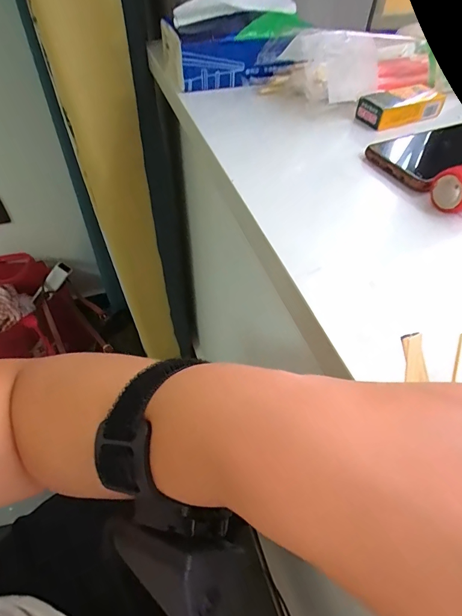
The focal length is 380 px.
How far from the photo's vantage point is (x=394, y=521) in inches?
4.09

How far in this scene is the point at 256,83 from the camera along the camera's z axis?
0.459 m

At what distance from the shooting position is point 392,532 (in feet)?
0.340

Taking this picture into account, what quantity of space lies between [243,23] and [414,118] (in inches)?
8.97

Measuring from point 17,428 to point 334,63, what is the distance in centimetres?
43.4

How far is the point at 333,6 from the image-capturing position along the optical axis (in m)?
0.568

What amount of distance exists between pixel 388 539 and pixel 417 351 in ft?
0.299

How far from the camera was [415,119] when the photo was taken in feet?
1.392

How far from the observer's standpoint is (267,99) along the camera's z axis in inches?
18.17

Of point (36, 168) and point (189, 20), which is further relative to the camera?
point (36, 168)

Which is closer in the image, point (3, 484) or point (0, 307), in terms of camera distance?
point (3, 484)

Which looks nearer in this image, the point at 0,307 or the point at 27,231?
the point at 0,307

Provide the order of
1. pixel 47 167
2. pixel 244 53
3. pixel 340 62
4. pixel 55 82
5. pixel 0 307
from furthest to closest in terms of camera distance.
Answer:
pixel 47 167 → pixel 0 307 → pixel 55 82 → pixel 244 53 → pixel 340 62

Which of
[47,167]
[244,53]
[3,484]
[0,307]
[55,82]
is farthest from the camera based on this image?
[47,167]

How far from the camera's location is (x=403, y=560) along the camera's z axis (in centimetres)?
10.2

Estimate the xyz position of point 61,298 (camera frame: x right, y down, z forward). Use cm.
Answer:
(-44.4, -2.4, 99.8)

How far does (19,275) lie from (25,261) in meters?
0.040

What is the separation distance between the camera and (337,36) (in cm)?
38.3

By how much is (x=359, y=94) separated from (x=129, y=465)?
1.424 feet

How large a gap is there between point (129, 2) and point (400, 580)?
2.379 feet

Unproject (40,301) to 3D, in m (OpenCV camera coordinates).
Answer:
(-0.492, -0.016, 0.980)

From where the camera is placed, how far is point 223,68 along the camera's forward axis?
0.456m

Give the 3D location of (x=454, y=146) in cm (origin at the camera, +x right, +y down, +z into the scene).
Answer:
(26.6, -19.2, 45.3)
